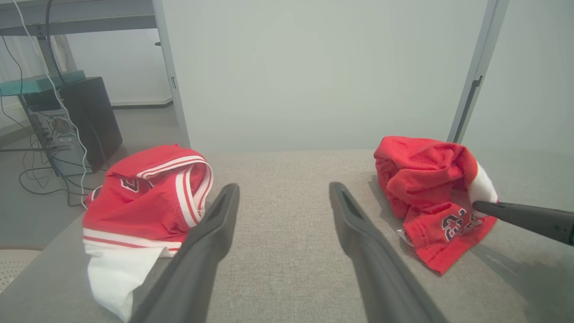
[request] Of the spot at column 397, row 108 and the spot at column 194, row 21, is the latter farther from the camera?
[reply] no
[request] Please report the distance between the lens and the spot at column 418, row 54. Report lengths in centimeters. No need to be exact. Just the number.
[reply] 70
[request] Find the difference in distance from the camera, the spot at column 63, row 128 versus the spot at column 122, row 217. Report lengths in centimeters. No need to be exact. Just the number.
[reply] 82
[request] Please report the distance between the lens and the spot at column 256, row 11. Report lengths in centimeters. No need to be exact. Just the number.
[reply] 65
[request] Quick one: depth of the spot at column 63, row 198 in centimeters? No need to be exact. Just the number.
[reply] 101
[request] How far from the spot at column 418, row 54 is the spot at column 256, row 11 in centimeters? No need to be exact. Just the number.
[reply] 50
